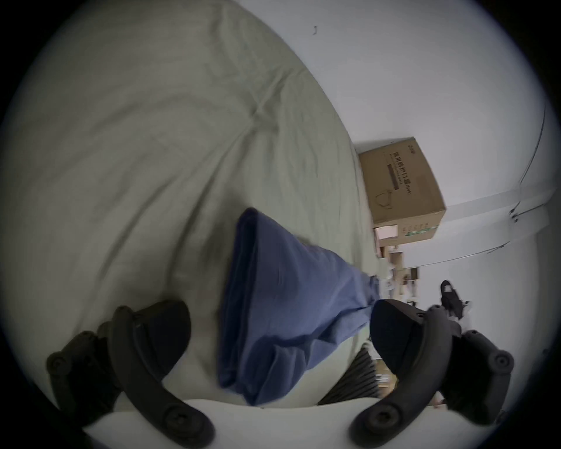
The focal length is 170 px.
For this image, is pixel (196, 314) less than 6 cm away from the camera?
No.
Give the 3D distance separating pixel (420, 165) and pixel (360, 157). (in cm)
About 47.2 cm.
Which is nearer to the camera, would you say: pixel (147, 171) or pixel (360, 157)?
Pixel (147, 171).
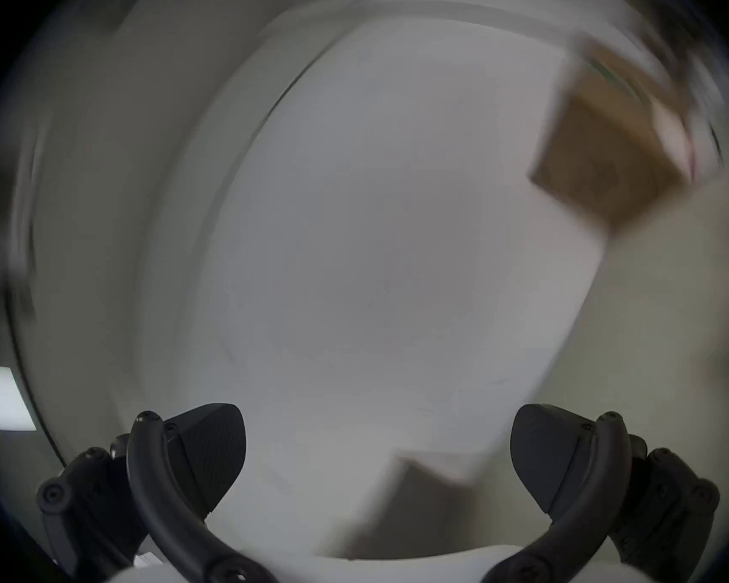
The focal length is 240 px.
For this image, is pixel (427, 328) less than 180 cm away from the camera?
Yes.
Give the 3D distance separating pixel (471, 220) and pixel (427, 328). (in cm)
About 54.6 cm.
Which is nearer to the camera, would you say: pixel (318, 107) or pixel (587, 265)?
Pixel (587, 265).
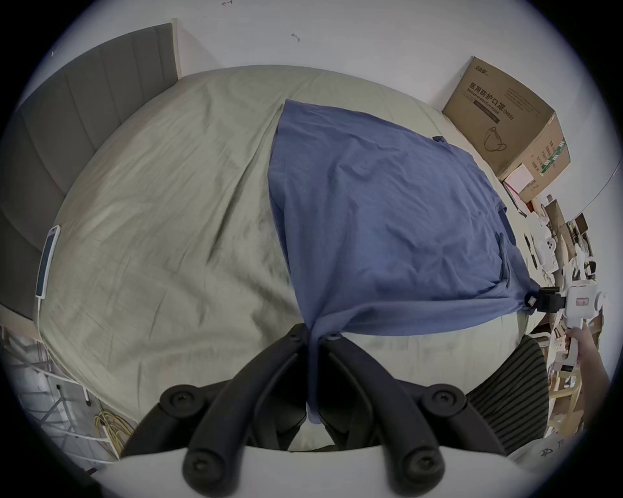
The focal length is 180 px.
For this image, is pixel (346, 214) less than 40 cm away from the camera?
Yes.
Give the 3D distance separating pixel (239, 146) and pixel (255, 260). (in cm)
About 19.4 cm.
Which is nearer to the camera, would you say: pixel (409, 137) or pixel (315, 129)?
Pixel (315, 129).
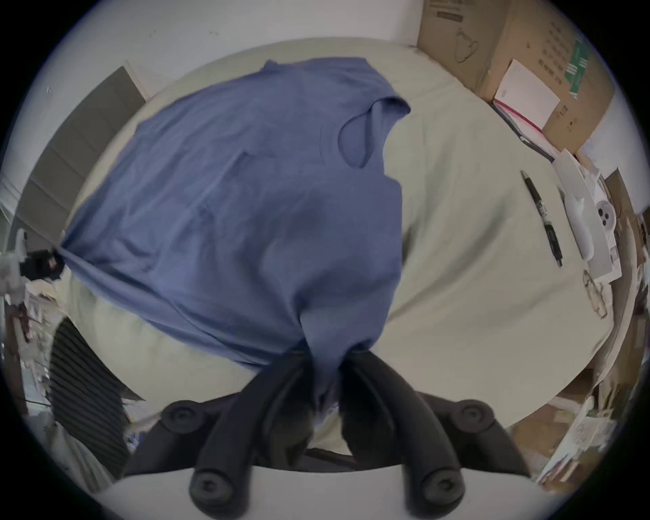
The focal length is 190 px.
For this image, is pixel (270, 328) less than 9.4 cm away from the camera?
No.
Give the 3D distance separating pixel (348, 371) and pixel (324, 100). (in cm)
About 24.9 cm.
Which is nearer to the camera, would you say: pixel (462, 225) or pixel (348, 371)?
Pixel (348, 371).
